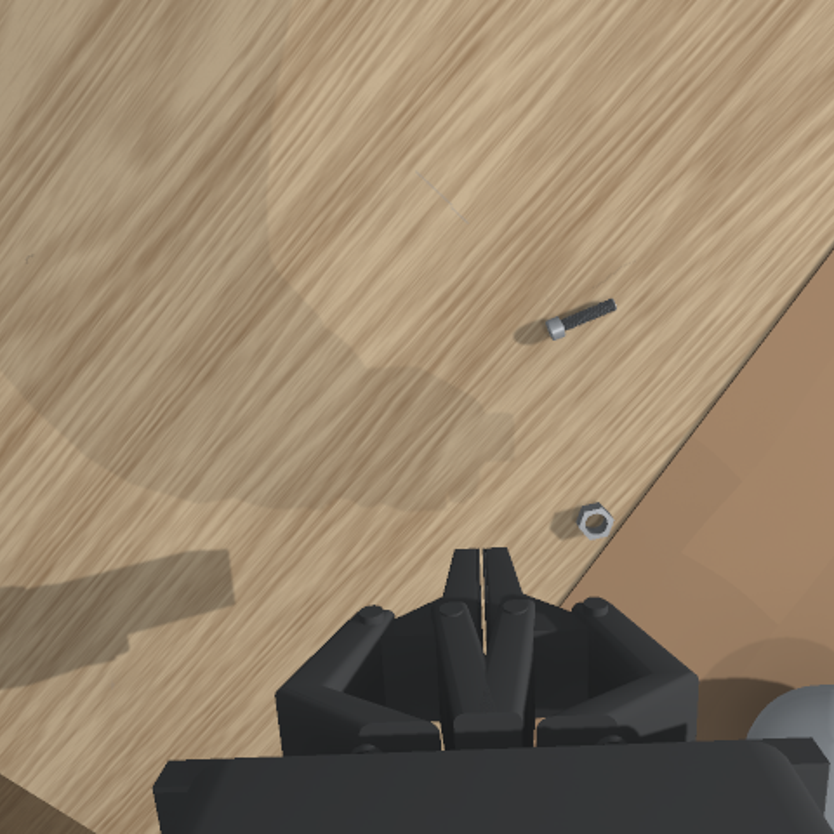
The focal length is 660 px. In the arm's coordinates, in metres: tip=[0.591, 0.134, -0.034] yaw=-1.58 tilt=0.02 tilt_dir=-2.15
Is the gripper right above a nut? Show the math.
Nut: pixel (602, 527)
Going straight down, the gripper lands at: (476, 505)
Error right in the image ≈ 0.038 m
Error up in the image ≈ -0.009 m
Image right, in the arm's axes = (cos(yaw), sin(yaw)) = (cos(-1.58), sin(-1.58)) = (-0.009, -1.000)
Image up, in the arm's axes = (-sin(yaw), cos(yaw)) = (1.000, -0.009)
Move = error right * image right + error up * image up = 0.038 * (-0.009, -1.000) + (-0.009) * (1.000, -0.009) = (-0.009, -0.038) m
Goal = tip + move = (0.591, 0.134) + (-0.009, -0.038) = (0.582, 0.096) m
Length of the move = sqrt((-0.009)^2 + (-0.038)^2) = 0.039 m
Lined up (within 0.02 m)? 0.039 >= 0.02, so no
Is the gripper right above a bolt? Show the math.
Bolt: pixel (579, 318)
Going straight down, the gripper lands at: (476, 505)
Error right in the image ≈ 0.030 m
Error up in the image ≈ 0.057 m
Image right, in the arm's axes = (cos(yaw), sin(yaw)) = (cos(-1.58), sin(-1.58)) = (-0.009, -1.000)
Image up, in the arm's axes = (-sin(yaw), cos(yaw)) = (1.000, -0.009)
Move = error right * image right + error up * image up = 0.030 * (-0.009, -1.000) + 0.057 * (1.000, -0.009) = (0.057, -0.031) m
Goal = tip + move = (0.591, 0.134) + (0.057, -0.031) = (0.648, 0.103) m
Length of the move = sqrt(0.057^2 + (-0.031)^2) = 0.065 m
Lined up (within 0.02 m)? 0.065 >= 0.02, so no
